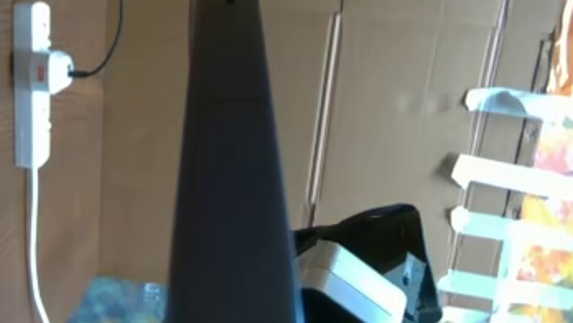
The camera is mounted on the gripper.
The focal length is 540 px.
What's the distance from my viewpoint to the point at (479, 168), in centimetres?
111.1 centimeters
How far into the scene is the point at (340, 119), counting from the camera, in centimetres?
106.9 centimeters
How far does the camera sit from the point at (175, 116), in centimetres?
105.6 centimeters
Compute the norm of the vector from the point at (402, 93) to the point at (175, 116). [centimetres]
44.8 centimeters
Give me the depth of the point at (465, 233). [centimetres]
114.8 centimeters
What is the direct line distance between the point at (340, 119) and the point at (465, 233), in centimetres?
35.9 centimeters
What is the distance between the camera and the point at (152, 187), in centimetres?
109.2 centimeters
